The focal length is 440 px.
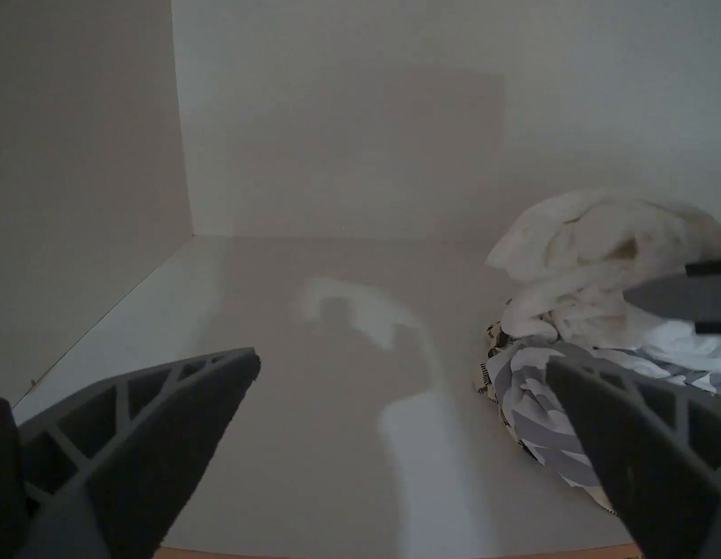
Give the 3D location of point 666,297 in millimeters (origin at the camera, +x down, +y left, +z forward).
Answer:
(13, -180, 235)

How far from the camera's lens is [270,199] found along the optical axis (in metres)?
0.678

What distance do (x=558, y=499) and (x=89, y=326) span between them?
0.475 metres

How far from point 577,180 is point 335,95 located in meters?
0.398

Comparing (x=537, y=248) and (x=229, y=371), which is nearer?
(x=229, y=371)

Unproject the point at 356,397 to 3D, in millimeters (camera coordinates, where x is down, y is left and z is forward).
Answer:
(101, 4, 378)

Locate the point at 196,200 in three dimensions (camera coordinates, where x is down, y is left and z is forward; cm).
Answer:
(-12.0, 25.9, 68.4)

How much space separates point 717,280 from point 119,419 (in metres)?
0.271

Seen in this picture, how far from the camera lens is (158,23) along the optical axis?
533mm

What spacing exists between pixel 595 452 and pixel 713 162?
78.2cm

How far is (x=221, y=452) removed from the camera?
0.325 metres

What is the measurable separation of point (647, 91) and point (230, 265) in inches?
26.54

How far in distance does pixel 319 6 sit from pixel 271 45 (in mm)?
86

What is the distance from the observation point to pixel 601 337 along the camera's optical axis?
0.288m

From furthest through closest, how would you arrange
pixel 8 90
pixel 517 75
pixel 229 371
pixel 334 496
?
1. pixel 517 75
2. pixel 8 90
3. pixel 334 496
4. pixel 229 371

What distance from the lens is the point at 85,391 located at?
0.261 ft

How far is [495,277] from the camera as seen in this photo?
1.910ft

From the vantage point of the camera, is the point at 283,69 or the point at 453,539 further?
the point at 283,69

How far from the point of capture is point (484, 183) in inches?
25.61

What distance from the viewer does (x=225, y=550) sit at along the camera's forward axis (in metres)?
0.254

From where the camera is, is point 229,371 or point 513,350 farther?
point 513,350

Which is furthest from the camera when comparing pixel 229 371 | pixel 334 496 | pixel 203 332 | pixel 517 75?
pixel 517 75

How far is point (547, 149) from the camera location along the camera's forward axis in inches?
24.54
